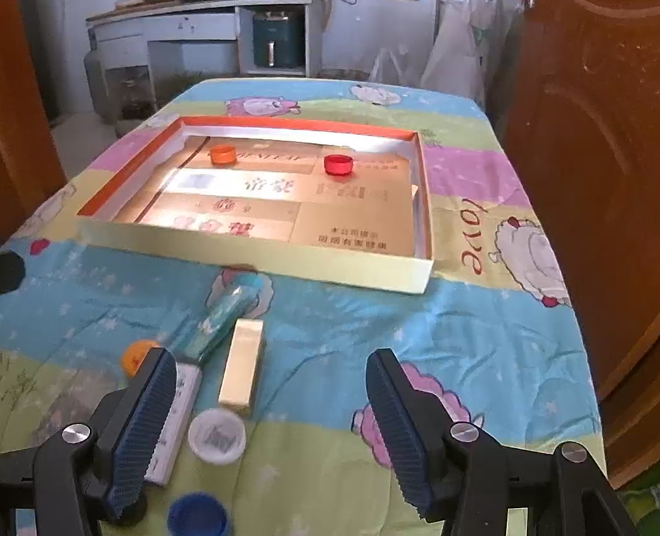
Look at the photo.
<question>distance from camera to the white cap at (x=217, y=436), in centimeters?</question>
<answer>19.1 centimeters or so.</answer>
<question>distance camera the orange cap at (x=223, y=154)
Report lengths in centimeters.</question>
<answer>It's roughly 40.8 centimeters from the lens.</answer>
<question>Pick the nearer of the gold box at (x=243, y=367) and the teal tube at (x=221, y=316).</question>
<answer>Should be the gold box.</answer>
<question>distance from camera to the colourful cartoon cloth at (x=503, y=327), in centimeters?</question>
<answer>I'd say 26.7 centimeters.</answer>
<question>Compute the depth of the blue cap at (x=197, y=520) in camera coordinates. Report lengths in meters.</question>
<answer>Somewhere near 0.157 meters.</answer>
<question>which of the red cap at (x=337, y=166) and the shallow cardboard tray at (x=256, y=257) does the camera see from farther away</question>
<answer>Looks like the red cap.</answer>
